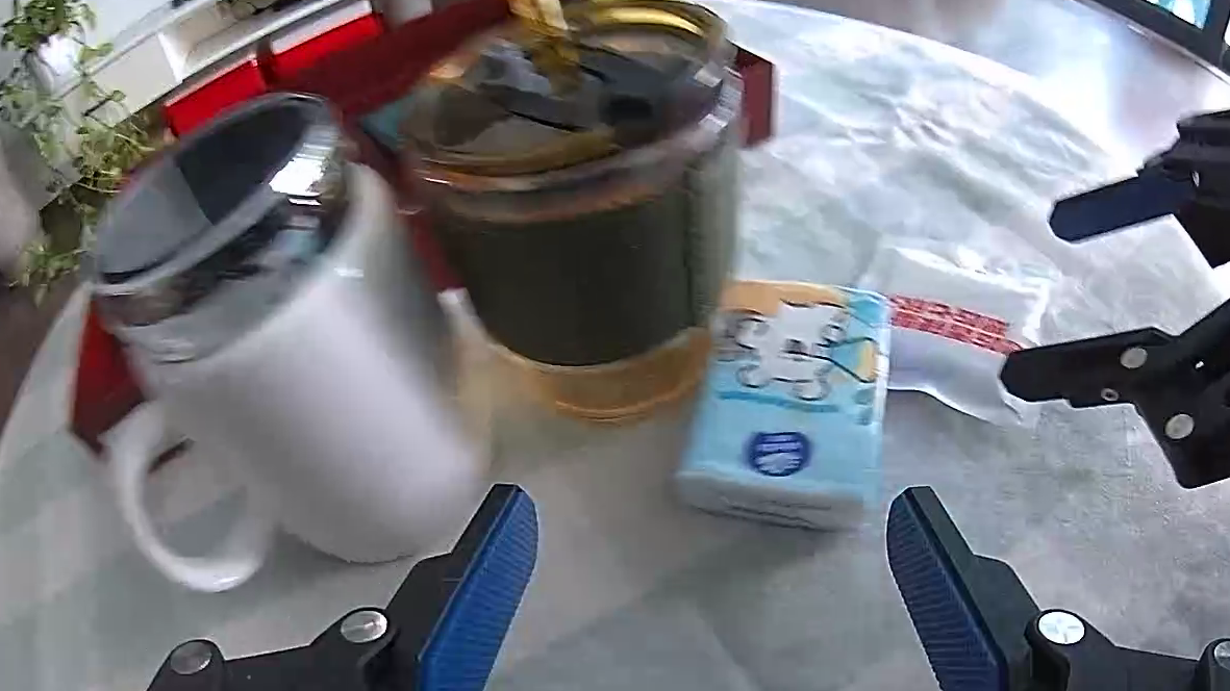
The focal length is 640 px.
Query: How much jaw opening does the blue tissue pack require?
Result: 5.2 cm
